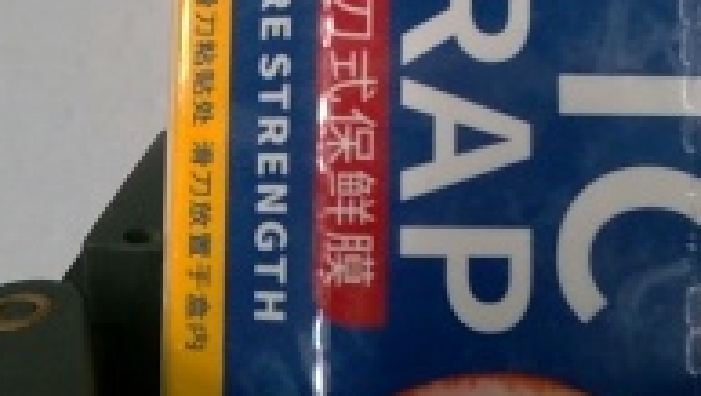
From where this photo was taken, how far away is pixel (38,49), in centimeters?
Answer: 16.3 cm
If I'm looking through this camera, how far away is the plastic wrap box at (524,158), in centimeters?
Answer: 6.5 cm
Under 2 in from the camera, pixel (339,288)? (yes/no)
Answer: No
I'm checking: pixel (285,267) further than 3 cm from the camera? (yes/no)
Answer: Yes
